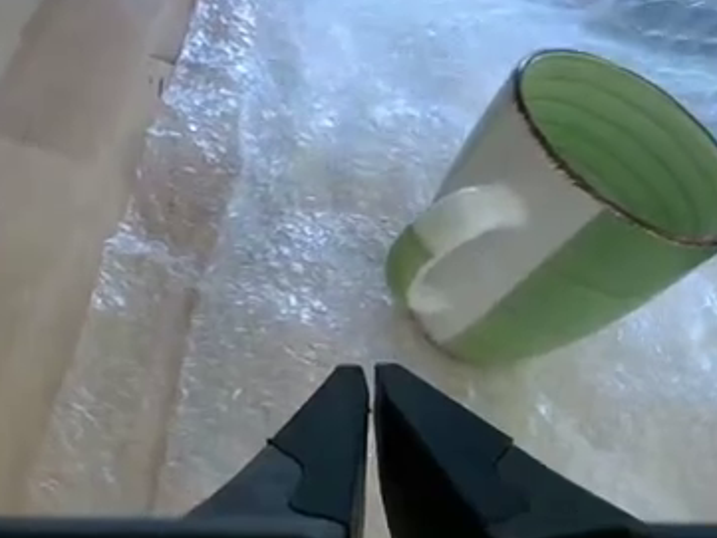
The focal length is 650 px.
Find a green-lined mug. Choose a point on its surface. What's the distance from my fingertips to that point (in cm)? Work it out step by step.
Where the fingertips would meet: pixel (357, 402), depth ≈ 11.0 cm
Green-lined mug: pixel (590, 203), depth ≈ 18.1 cm
Ahead = object depth − fingertip depth = 18.1 − 11.0 = 7.1 cm
Right of the fingertips ≈ 7.3 cm
Down from the fingertips ≈ -4.3 cm
Straight-line distance = √(ahead² + right² + down²) = √(7.1² + 7.3² + (-4.3)²) = 11.1 cm
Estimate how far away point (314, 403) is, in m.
0.090
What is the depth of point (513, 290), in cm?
21.3
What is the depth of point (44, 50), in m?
0.290
